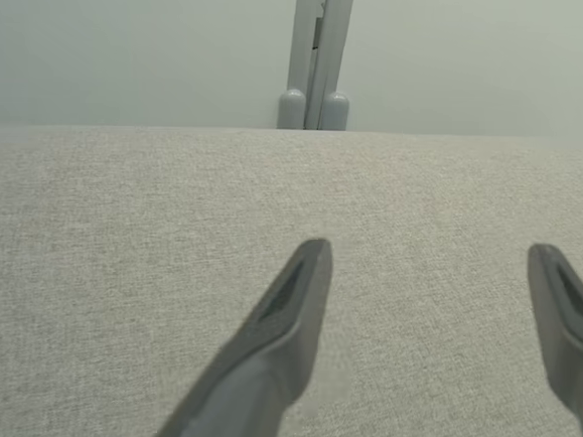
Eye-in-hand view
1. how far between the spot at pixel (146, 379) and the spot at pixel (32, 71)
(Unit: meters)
Roughly 0.598 meters.
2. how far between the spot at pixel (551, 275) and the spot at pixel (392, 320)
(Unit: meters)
Roughly 0.168 meters.
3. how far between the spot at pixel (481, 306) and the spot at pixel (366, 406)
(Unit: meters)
Roughly 0.095 meters.
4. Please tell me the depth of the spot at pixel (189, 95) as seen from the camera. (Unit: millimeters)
Maybe 746 millimeters.
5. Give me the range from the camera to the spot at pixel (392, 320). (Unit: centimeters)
The camera is 24.7 centimeters from the spot at pixel (392, 320).
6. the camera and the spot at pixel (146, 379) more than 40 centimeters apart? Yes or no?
No.
